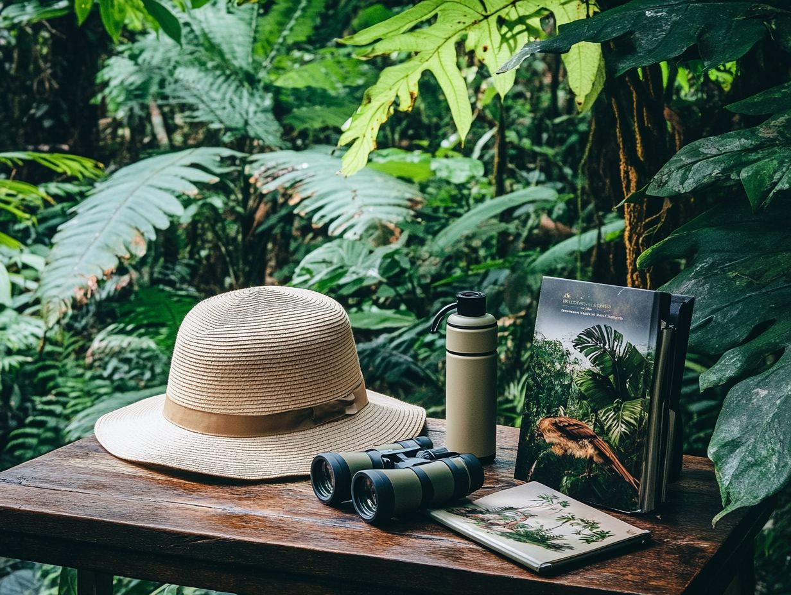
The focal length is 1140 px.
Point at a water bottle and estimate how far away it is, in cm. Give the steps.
Pixel: (470, 376)
Opposite edges: (466, 292), (481, 461)
Span in the image = sqrt((481 - 466)**2 + (461 - 292)**2) = 170 px
Actual span ~ 17.7 cm
Distance from the camera = focal length * actual span / span in the image = 1140 * 17.7 / 170 = 118.7 cm
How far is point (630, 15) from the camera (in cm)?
113.7
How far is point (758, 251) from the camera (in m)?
1.096
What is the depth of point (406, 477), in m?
1.076
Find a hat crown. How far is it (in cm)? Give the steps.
Pixel: (262, 352)
Opposite edges: (171, 363), (353, 342)
Span in the image = sqrt((353 - 171)**2 + (363 - 342)**2) = 183 px
Actual span ~ 20.0 cm
Distance from the camera = focal length * actual span / span in the image = 1140 * 20.0 / 183 = 124.6 cm
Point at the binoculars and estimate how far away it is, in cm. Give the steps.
Pixel: (394, 479)
Opposite edges: (310, 482), (483, 472)
Span in the image = sqrt((483 - 310)**2 + (482 - 472)**2) = 173 px
Actual span ~ 16.6 cm
Distance from the camera = focal length * actual span / span in the image = 1140 * 16.6 / 173 = 109.4 cm
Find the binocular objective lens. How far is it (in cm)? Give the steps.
Pixel: (365, 497)
Opposite edges: (363, 476), (368, 517)
Span in the image = sqrt((368 - 363)**2 + (517 - 476)**2) = 41 px
Actual span ~ 4.0 cm
Distance from the camera = focal length * actual span / span in the image = 1140 * 4.0 / 41 = 111.2 cm
